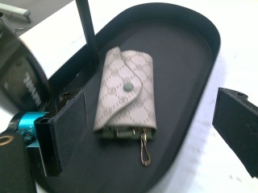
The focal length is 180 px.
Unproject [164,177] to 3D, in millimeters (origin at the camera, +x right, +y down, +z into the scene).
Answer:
(34, 76, 162)

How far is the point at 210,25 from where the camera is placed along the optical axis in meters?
0.251

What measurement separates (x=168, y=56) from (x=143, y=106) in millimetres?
111

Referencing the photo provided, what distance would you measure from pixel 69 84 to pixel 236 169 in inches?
8.03

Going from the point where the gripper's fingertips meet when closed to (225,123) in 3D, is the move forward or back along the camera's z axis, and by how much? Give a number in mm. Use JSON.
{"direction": "back", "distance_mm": 19}

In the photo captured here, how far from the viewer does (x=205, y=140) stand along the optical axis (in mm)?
181

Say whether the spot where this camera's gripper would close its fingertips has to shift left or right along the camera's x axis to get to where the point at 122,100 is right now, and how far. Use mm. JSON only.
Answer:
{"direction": "left", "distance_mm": 20}

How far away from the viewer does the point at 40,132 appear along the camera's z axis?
7.2 centimetres

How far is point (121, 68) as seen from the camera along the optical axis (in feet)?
0.640

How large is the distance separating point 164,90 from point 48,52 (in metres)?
0.179

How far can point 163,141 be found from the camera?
0.593 feet

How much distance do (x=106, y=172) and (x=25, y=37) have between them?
0.253 metres

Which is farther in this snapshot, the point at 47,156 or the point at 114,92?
the point at 114,92

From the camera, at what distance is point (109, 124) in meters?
0.165

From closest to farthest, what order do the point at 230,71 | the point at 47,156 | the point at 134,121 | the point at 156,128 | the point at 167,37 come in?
the point at 47,156
the point at 134,121
the point at 156,128
the point at 230,71
the point at 167,37

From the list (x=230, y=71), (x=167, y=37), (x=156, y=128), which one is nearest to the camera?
(x=156, y=128)

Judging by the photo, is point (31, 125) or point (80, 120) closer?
point (31, 125)

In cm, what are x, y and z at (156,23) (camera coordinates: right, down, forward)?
(4.6, -12.4, 29.3)

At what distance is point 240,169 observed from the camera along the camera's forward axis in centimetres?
16.4

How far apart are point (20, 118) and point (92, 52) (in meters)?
0.158

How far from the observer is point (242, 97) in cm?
8.8

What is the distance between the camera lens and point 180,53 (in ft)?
0.835

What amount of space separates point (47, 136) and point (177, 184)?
0.437 feet

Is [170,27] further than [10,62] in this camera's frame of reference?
Yes

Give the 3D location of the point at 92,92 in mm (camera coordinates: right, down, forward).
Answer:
(-45, -4, 215)

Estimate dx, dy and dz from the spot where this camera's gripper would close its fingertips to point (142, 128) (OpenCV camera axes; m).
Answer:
(0.000, 0.024, 0.060)

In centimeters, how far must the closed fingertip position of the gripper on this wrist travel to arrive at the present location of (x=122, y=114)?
5.8
